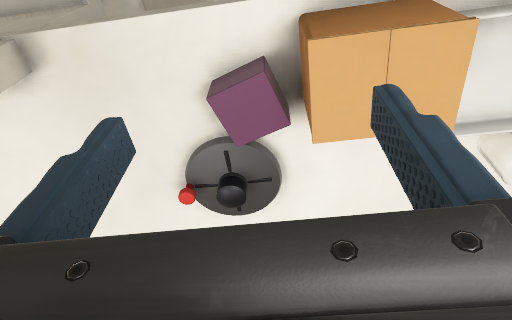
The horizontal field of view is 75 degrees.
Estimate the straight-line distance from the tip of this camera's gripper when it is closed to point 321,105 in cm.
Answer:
25.7

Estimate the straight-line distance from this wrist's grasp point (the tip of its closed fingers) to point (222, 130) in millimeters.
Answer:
414

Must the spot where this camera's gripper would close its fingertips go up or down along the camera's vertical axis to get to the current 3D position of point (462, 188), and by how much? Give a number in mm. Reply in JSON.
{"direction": "down", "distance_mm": 25}

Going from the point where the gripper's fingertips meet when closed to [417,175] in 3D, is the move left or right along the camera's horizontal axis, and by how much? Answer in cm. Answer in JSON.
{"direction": "right", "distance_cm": 5.4}

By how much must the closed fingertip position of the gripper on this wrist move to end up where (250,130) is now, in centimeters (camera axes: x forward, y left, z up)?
(33.3, 0.4, 2.5)

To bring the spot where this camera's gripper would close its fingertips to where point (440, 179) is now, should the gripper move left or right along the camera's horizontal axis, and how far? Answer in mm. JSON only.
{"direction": "right", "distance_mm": 54}

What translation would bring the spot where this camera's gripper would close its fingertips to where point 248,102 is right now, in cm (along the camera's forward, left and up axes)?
(30.7, 0.6, 6.2)

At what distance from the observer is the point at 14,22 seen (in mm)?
610

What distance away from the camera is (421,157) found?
0.321ft

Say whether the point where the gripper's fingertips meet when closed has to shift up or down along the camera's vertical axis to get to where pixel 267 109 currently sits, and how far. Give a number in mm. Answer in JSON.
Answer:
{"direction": "up", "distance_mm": 53}

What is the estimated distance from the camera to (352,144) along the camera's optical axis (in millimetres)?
573

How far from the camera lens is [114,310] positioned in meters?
0.056

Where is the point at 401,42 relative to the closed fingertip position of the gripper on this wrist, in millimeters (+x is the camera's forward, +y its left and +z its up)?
(194, -156, 104)

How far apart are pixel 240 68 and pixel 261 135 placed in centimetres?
10.3

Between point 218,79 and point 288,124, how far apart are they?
0.411ft

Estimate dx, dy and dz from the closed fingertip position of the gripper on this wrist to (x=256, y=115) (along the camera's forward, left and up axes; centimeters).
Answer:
(31.9, -0.5, 4.5)

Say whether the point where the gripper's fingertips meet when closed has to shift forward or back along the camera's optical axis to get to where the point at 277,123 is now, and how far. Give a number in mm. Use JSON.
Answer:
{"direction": "forward", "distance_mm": 326}

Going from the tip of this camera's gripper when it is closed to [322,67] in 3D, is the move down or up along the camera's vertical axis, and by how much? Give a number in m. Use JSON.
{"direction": "up", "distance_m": 0.083}

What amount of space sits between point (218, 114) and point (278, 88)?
98mm

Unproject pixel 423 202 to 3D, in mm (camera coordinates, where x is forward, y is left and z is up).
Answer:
(97, -49, -12)
